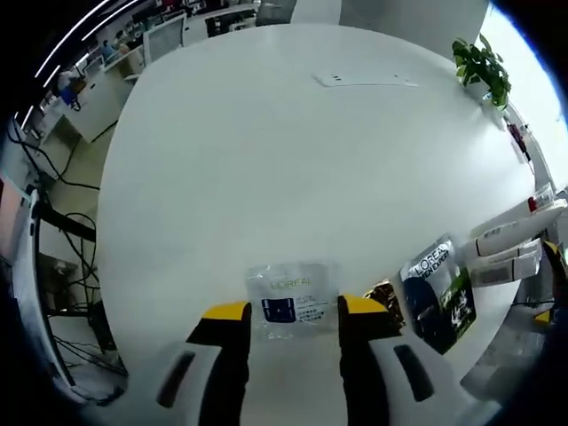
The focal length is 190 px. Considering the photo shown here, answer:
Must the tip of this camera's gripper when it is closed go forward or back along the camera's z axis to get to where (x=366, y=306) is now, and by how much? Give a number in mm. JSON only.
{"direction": "back", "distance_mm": 41}

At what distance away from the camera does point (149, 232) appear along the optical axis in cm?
18.2

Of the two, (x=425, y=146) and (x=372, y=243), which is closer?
(x=372, y=243)

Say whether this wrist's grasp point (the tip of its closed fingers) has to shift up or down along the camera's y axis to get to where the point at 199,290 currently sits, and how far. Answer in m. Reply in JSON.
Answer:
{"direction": "down", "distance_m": 0.028}

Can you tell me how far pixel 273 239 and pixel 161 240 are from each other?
0.131 m

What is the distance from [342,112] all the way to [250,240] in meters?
0.225

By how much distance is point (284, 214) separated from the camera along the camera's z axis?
7.45 inches

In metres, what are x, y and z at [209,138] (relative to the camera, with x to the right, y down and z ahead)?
(-0.108, -0.102, 0.228)

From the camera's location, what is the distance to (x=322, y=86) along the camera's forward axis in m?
0.271

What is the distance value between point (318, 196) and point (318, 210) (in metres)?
0.016

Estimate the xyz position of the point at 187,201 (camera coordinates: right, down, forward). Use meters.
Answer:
(-0.115, -0.013, 0.195)

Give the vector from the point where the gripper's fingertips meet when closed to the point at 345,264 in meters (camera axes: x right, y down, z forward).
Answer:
(0.059, -0.001, 0.047)

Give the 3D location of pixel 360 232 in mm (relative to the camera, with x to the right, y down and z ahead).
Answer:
(75, 21, 182)

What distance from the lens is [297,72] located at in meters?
0.291

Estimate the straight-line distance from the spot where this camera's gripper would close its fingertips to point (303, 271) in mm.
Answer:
17

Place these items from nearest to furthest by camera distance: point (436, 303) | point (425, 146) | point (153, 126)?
point (436, 303), point (425, 146), point (153, 126)

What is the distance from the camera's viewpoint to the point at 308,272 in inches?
5.08

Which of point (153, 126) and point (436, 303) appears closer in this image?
point (436, 303)

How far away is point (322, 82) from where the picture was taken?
0.905ft

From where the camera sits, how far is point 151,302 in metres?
0.154

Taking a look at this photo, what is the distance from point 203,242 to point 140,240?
96 mm

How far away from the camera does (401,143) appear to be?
0.745ft

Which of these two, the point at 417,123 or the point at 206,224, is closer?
the point at 206,224

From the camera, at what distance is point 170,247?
177 millimetres

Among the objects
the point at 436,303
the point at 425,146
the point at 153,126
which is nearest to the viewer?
the point at 436,303

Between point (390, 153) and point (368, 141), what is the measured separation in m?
0.034

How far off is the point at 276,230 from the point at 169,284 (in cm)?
13.2
